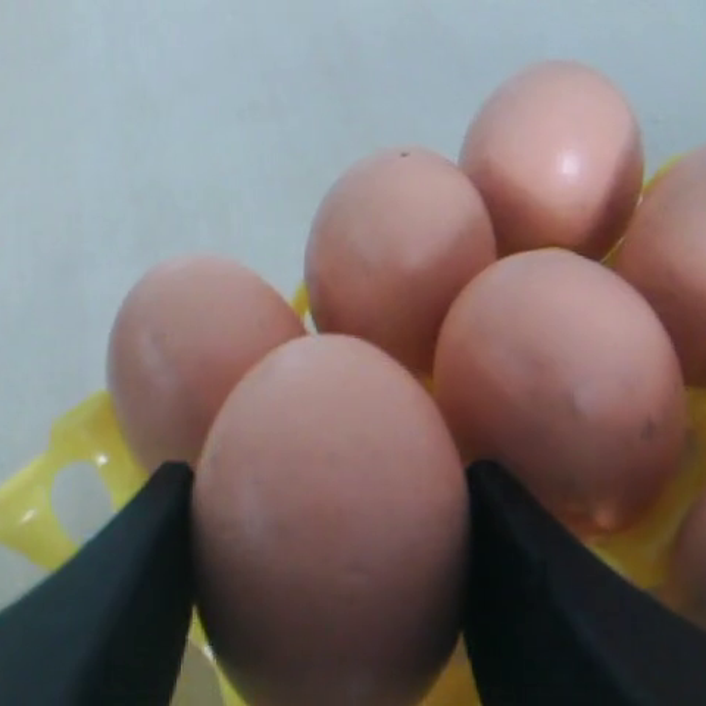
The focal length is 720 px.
How far from the tips of my gripper is the brown egg at (331, 489)?
=> approx. 0.03 metres
